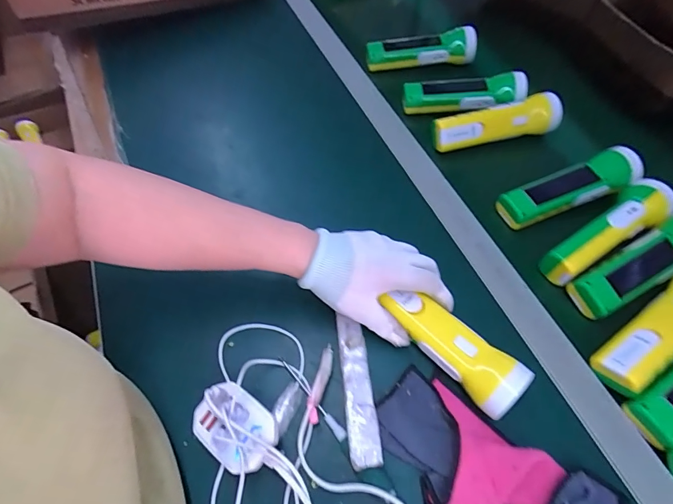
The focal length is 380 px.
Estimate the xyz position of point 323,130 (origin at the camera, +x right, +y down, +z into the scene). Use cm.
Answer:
(-2.2, -21.4, 67.2)

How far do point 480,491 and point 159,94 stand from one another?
74.3cm

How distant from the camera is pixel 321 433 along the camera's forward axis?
1.145 ft

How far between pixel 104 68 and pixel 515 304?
73.1 centimetres

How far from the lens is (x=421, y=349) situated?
1.215 ft

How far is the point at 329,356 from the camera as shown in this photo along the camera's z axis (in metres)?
0.369

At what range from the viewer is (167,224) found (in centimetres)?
31.6

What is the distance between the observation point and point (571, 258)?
39.6cm

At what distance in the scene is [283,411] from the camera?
1.142ft

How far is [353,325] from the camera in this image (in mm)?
386

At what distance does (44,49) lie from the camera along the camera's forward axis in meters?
1.392

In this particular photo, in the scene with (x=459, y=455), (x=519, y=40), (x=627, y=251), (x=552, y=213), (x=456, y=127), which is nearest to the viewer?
(x=459, y=455)

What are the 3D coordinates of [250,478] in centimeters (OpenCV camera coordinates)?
(-7.2, 19.0, 31.9)

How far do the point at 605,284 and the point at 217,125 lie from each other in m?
0.654

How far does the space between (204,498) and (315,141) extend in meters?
0.548

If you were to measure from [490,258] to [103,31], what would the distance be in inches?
27.52

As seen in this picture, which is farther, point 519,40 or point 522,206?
point 519,40

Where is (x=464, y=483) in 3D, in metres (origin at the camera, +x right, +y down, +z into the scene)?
(0.102, 0.186, 0.305)

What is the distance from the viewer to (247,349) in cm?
39.1

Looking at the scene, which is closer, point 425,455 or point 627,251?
point 425,455

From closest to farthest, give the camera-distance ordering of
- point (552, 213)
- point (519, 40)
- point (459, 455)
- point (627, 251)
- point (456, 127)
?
point (459, 455), point (627, 251), point (552, 213), point (456, 127), point (519, 40)

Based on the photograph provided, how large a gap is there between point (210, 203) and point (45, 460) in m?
0.214

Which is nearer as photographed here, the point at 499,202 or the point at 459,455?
the point at 459,455
